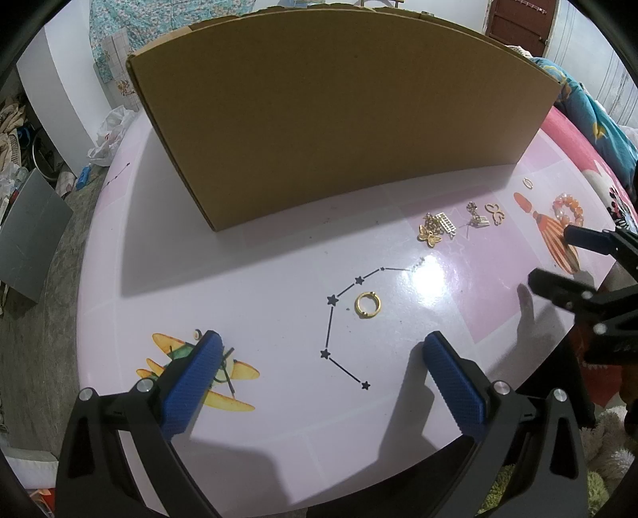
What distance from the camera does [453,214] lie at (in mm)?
145

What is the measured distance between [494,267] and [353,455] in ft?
0.445

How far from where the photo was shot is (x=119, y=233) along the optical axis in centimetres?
14.0

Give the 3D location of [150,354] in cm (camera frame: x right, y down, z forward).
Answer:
(-9.3, 4.8, 10.6)

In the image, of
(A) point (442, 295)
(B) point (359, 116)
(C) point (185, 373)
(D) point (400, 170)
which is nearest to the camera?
(C) point (185, 373)

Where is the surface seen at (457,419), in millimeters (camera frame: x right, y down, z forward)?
(51, 56, 68)

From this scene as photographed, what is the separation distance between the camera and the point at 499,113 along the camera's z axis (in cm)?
11.0

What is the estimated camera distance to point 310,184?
0.132 metres

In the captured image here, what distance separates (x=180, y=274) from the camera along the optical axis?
126mm

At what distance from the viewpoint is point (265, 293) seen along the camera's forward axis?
0.402 feet

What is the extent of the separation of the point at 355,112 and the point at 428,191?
84 mm

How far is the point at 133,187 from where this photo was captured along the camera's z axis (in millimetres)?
161

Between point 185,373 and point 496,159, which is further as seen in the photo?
point 496,159

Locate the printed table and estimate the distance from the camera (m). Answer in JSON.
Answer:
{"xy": [239, 279], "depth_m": 0.126}

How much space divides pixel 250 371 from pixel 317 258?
0.221 ft

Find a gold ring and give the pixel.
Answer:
[367, 305]

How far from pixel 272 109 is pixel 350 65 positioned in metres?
0.037

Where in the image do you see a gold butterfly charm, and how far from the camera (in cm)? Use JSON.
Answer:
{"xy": [430, 237], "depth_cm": 13.6}

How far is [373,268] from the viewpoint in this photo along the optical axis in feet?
0.420
